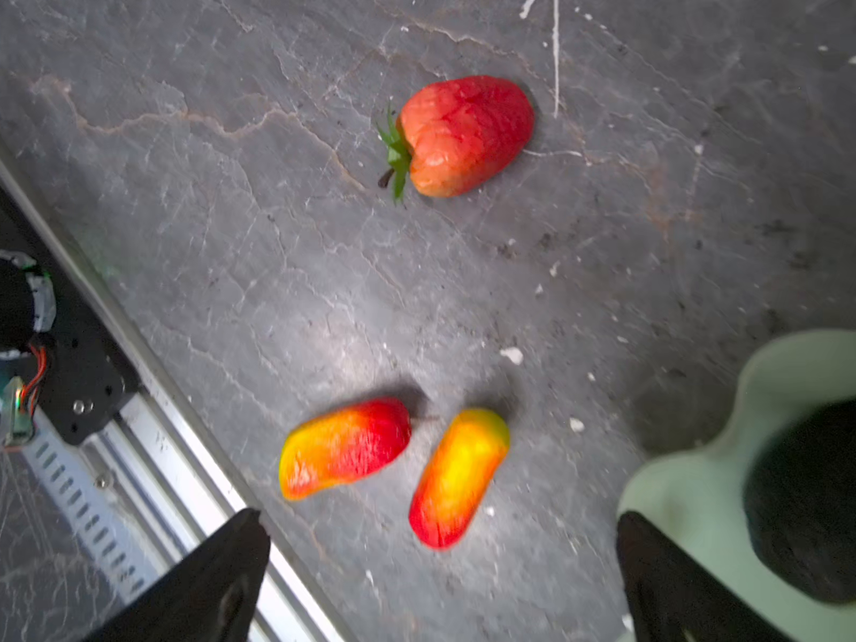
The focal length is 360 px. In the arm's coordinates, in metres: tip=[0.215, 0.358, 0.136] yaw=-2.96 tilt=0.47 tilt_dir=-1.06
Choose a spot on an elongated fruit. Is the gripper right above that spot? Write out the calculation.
Elongated fruit: pixel (459, 477)
Where the gripper would land: (476, 416)
Gap right in the image ≈ -0.008 m
Gap up in the image ≈ -0.028 m
Image right, in the arm's axes = (cos(yaw), sin(yaw)) = (cos(-2.96), sin(-2.96)) = (-0.984, -0.181)
Image up, in the arm's axes = (-sin(yaw), cos(yaw)) = (0.181, -0.984)
Move = gap right · image right + gap up · image up = -0.008 · (-0.984, -0.181) + (-0.028) · (0.181, -0.984) = (0.003, 0.029) m
Target = tip + move = (0.215, 0.358) + (0.003, 0.029) = (0.218, 0.387) m
Distance to move = √(0.003² + 0.029²) = 0.029 m
Lined up (within 0.02 m)? 0.029 ≥ 0.02, so no
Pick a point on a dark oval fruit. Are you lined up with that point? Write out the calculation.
Dark oval fruit: pixel (844, 496)
Where the gripper would land: (476, 416)
Gap right in the image ≈ 0.157 m
Gap up in the image ≈ -0.022 m
Image right, in the arm's axes = (cos(yaw), sin(yaw)) = (cos(-2.96), sin(-2.96)) = (-0.984, -0.181)
Image up, in the arm's axes = (-sin(yaw), cos(yaw)) = (0.181, -0.984)
Move = gap right · image right + gap up · image up = 0.157 · (-0.984, -0.181) + (-0.022) · (0.181, -0.984) = (-0.158, -0.007) m
Target = tip + move = (0.215, 0.358) + (-0.158, -0.007) = (0.057, 0.351) m
Distance to move = √((-0.158)² + (-0.007)²) = 0.158 m
Lined up (within 0.02 m)? 0.158 ≥ 0.02, so no
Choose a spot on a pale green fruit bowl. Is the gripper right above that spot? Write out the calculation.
Pale green fruit bowl: pixel (694, 488)
Where the gripper would land: (476, 416)
Gap right in the image ≈ 0.113 m
Gap up in the image ≈ -0.035 m
Image right, in the arm's axes = (cos(yaw), sin(yaw)) = (cos(-2.96), sin(-2.96)) = (-0.984, -0.181)
Image up, in the arm's axes = (-sin(yaw), cos(yaw)) = (0.181, -0.984)
Move = gap right · image right + gap up · image up = 0.113 · (-0.984, -0.181) + (-0.035) · (0.181, -0.984) = (-0.118, 0.014) m
Target = tip + move = (0.215, 0.358) + (-0.118, 0.014) = (0.097, 0.372) m
Distance to move = √((-0.118)² + 0.014²) = 0.119 m
Lined up (within 0.02 m)? 0.119 ≥ 0.02, so no
